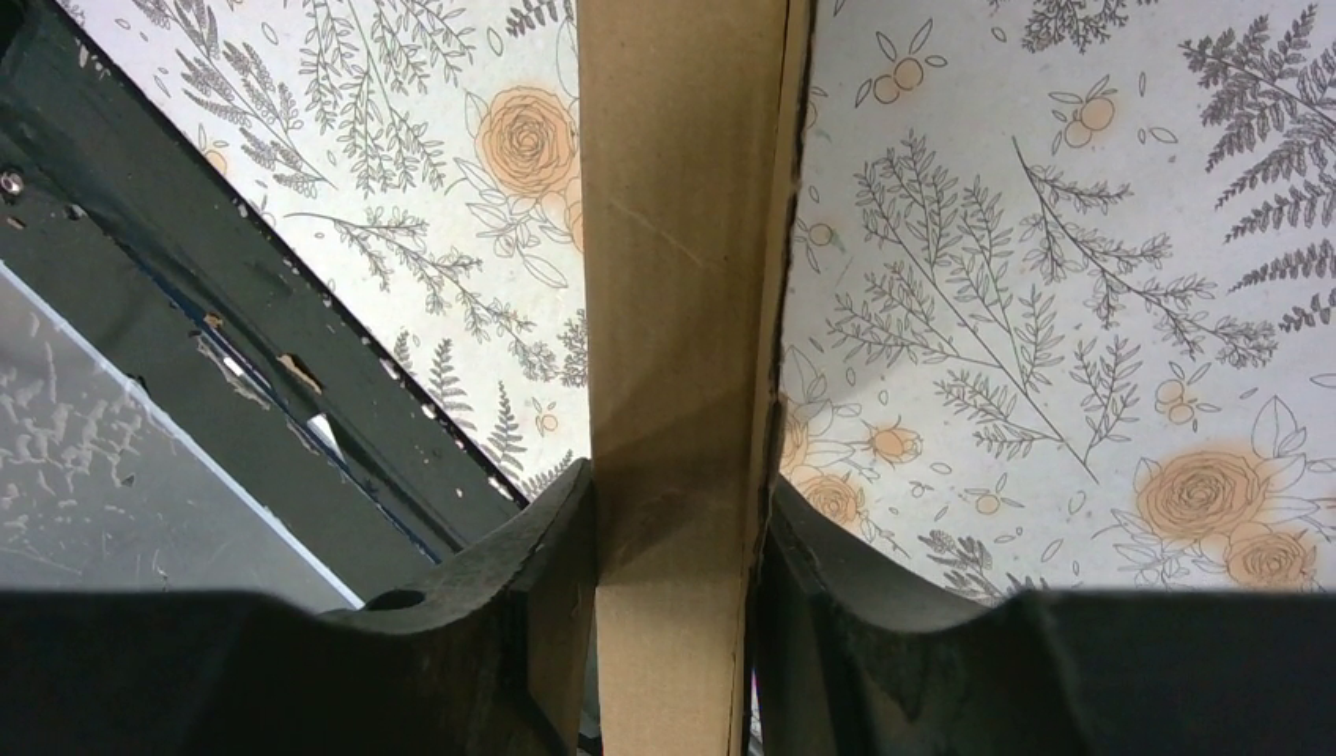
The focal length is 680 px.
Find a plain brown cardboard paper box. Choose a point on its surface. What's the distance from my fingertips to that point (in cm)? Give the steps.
Where the fingertips would meet: at (670, 469), depth ≈ 14.9 cm
Plain brown cardboard paper box: at (693, 63), depth ≈ 9.5 cm
Ahead = object depth - fingertip depth = 9.5 - 14.9 = -5.4 cm
Right of the fingertips ≈ 0.4 cm
Down from the fingertips ≈ -6.3 cm
Distance = √(ahead² + right² + down²) = √((-5.4)² + 0.4² + (-6.3)²) = 8.3 cm
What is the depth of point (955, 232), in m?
0.24
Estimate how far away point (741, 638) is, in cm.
13.6
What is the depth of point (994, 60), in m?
0.22
